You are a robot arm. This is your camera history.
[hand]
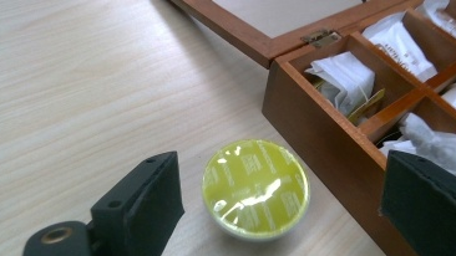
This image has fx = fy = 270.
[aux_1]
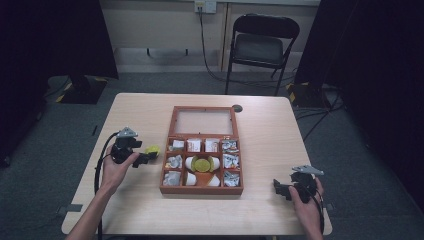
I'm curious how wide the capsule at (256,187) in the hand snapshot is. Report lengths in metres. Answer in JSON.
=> {"estimate_m": 0.052}
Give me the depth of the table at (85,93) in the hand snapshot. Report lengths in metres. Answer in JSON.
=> {"estimate_m": 0.192}
